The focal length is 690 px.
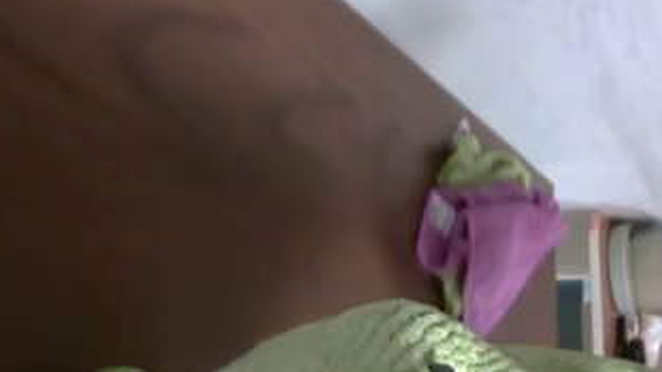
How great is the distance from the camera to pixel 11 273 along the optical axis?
0.257 meters

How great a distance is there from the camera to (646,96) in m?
0.700

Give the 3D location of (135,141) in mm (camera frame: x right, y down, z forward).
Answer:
(-84, -20, 309)

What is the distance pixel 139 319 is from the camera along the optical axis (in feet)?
1.006

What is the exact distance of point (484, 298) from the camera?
61.7cm

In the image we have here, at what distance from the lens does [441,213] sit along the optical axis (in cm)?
56.8

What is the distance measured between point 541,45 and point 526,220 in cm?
15.4

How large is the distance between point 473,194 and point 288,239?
224 millimetres

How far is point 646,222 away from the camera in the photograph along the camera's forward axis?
1.315 m

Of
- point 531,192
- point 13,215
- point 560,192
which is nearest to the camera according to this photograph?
point 13,215

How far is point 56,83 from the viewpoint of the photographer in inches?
10.89

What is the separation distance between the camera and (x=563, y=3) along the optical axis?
51.8cm

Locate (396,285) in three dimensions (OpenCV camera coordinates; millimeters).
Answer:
(51, 75, 525)

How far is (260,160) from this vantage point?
38.7 cm

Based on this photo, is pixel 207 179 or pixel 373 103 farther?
pixel 373 103

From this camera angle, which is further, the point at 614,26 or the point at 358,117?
the point at 614,26

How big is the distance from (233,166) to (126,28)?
0.092 m

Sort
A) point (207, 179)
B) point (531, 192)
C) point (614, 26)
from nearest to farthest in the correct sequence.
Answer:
point (207, 179) < point (614, 26) < point (531, 192)

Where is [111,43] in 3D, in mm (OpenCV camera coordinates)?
(-92, -61, 300)

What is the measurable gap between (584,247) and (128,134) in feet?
3.541

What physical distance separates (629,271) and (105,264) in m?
1.190

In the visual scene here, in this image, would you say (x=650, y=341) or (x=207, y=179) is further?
(x=650, y=341)

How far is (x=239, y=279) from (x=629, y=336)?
116.9 cm
